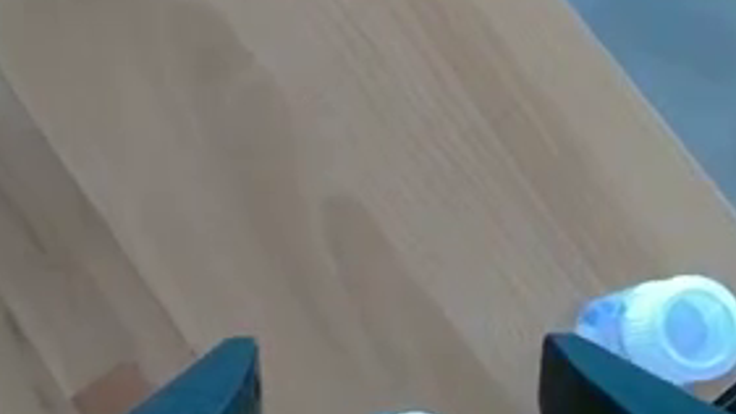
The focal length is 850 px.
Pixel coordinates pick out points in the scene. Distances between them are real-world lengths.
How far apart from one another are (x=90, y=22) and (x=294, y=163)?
0.307 feet

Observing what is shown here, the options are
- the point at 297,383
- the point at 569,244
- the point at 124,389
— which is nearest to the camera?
the point at 297,383

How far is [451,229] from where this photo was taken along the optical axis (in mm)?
315

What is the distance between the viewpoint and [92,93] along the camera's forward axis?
310mm

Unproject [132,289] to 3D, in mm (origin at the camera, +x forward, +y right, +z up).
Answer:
(441, -124, -43)

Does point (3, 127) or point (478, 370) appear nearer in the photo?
point (478, 370)

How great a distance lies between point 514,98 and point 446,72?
0.091 feet

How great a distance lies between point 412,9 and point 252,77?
0.068 m

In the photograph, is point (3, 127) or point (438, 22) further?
point (3, 127)

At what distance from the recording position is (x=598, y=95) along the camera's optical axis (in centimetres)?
33.3

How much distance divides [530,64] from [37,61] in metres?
0.186

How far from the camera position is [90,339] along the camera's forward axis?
433 millimetres

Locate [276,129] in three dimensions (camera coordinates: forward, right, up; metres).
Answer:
(0.316, -0.034, 0.029)

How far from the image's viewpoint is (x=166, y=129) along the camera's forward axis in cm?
31.0

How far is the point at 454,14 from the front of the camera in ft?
1.097

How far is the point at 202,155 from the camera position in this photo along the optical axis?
0.310m

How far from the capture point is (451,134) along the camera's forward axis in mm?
323

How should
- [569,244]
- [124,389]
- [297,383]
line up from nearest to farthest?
[297,383] < [569,244] < [124,389]

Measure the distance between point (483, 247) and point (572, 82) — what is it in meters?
0.075

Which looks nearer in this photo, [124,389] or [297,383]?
[297,383]

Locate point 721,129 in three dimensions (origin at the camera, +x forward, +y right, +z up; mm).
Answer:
(1391, 565, 123)

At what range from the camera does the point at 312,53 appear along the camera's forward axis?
32.4 centimetres

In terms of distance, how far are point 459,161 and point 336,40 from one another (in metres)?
0.066
